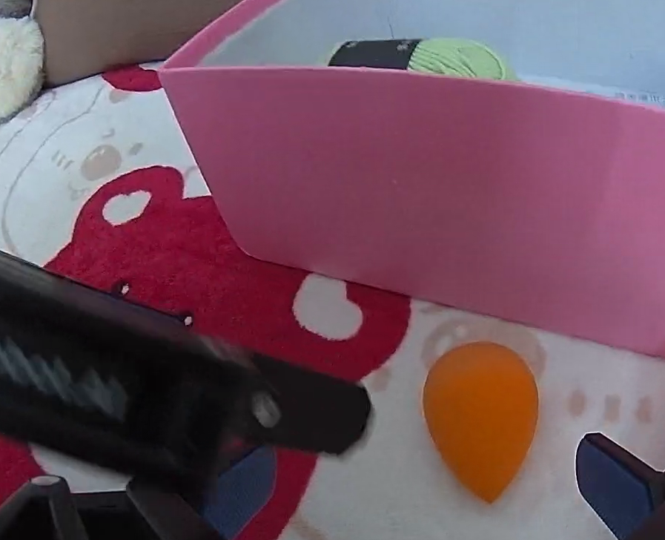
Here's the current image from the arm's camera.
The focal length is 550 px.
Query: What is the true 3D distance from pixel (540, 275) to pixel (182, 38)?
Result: ~0.406 metres.
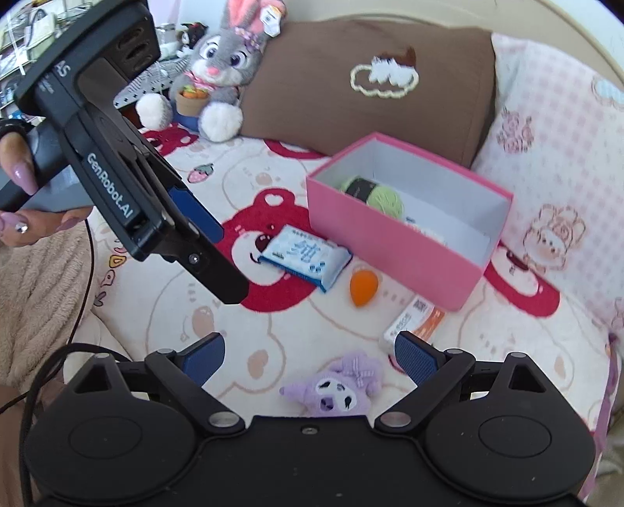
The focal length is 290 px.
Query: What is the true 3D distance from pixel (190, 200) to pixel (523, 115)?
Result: ~0.494 metres.
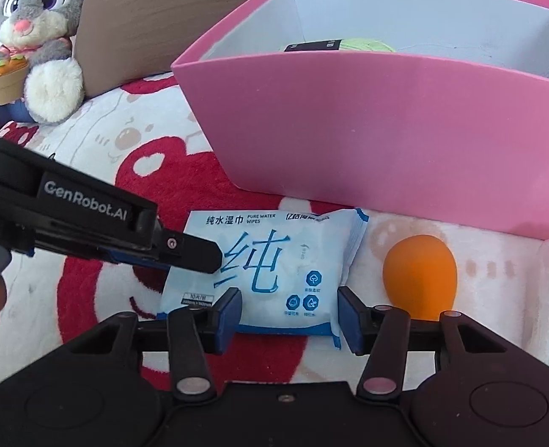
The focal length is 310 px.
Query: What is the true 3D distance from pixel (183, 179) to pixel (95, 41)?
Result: ~0.369 metres.
